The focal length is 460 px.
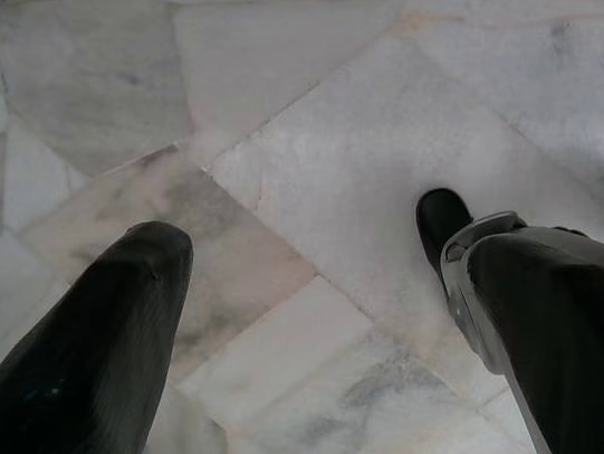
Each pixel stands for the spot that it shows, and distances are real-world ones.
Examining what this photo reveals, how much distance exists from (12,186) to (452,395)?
2.515 ft

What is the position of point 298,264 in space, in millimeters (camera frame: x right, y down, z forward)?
(-5, 55, 661)

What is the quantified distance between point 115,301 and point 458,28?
0.625m

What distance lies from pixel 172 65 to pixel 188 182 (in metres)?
0.173

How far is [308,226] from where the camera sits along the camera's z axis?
0.651 metres

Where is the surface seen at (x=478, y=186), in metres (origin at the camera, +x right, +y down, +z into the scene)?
(0.237, -0.055, 0.603)

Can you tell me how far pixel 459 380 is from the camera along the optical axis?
640mm

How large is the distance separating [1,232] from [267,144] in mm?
493

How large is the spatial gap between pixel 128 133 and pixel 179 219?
0.152 meters

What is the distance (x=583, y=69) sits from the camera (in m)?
0.562

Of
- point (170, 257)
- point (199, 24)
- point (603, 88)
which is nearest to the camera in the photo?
point (170, 257)

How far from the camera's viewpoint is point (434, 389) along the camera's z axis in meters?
0.649

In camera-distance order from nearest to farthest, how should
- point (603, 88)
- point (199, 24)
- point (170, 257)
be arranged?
1. point (170, 257)
2. point (603, 88)
3. point (199, 24)

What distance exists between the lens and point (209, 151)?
66.5 centimetres

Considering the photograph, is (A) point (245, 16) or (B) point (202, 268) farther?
(B) point (202, 268)

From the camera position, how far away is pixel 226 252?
2.234 feet

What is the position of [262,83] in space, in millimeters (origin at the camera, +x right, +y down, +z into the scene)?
(-55, -203, 636)

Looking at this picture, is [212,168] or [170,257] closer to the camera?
[170,257]

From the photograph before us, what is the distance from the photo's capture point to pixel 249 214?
2.184 feet

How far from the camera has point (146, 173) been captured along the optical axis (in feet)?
2.269

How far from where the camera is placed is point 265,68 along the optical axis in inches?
24.92

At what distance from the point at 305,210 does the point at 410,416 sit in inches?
13.26

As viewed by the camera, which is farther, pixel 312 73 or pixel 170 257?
pixel 312 73
